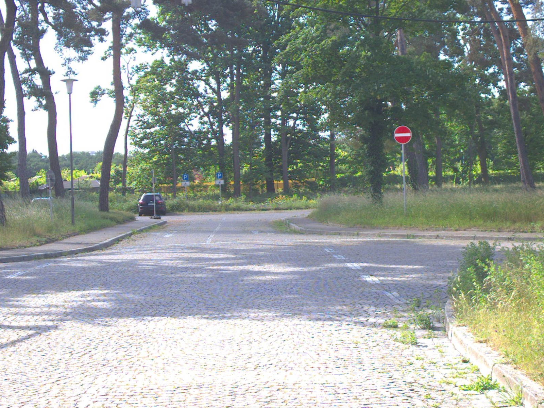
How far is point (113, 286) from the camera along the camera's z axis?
60.3 feet

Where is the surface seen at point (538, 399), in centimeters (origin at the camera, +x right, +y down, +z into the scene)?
(182, 133, 799)

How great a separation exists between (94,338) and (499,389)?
15.8ft

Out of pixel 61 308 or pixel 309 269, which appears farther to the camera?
pixel 309 269

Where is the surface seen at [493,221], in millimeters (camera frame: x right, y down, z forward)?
(6601, 525, 34748)

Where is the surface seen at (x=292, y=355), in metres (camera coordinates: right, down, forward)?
(0.18, 1.36, 10.54)

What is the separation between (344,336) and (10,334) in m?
3.66

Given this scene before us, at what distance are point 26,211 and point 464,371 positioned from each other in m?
30.7

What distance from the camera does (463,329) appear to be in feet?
36.7

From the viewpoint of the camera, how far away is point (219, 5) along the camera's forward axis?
54.7 m

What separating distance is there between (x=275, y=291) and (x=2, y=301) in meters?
3.88

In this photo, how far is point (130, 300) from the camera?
1583 cm

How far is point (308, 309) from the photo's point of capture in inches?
556

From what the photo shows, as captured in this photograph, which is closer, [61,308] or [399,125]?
[61,308]

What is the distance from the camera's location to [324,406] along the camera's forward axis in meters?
8.10

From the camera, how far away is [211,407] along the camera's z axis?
8109 millimetres

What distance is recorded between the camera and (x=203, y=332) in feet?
39.6

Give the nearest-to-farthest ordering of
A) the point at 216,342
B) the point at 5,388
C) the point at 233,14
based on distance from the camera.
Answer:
the point at 5,388
the point at 216,342
the point at 233,14

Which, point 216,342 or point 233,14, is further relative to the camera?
point 233,14

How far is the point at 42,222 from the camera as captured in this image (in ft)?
118

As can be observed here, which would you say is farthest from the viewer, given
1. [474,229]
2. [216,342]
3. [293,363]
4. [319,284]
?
[474,229]

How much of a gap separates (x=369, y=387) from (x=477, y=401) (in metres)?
0.83

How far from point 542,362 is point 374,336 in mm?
3297
